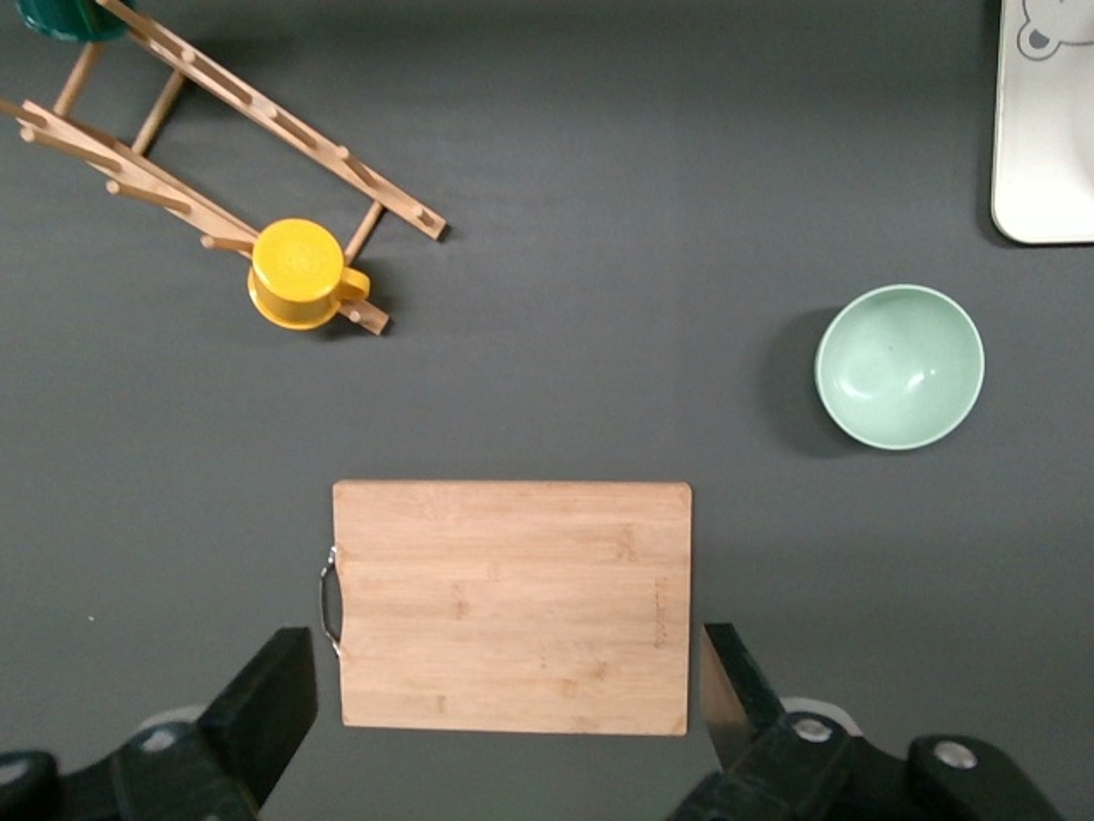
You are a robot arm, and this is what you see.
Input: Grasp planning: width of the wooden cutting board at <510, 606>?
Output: around 12.9 in
